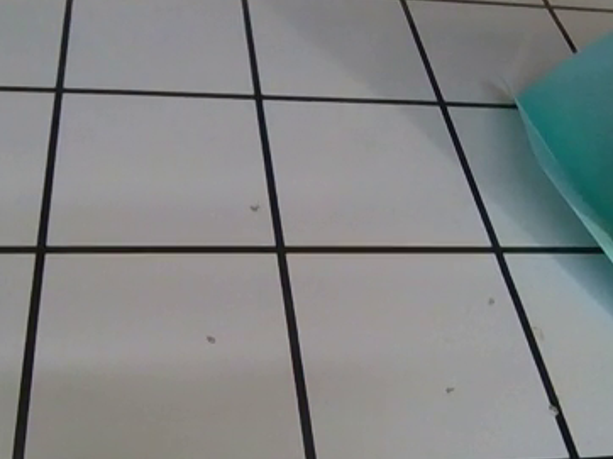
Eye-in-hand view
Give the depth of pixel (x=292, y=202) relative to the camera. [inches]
12in
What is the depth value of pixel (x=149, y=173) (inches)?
12in
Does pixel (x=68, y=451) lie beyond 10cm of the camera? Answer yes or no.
Yes
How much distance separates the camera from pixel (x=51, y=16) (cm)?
36cm
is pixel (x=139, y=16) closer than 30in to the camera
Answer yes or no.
Yes
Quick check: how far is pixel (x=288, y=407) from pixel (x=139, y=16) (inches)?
10in
